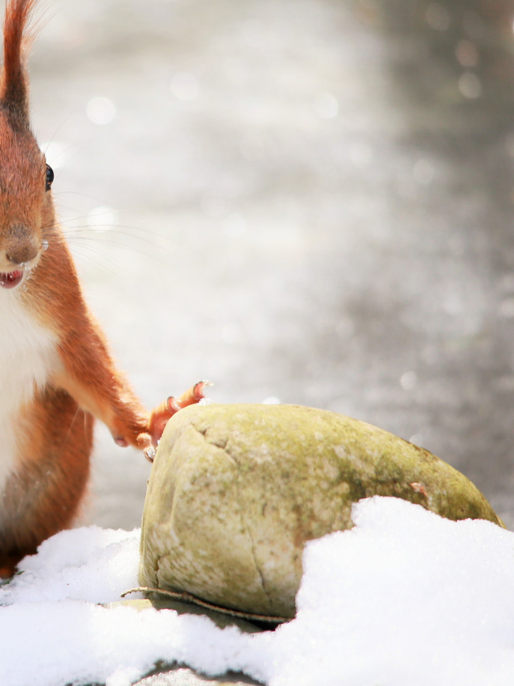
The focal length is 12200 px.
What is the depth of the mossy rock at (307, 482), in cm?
403.1
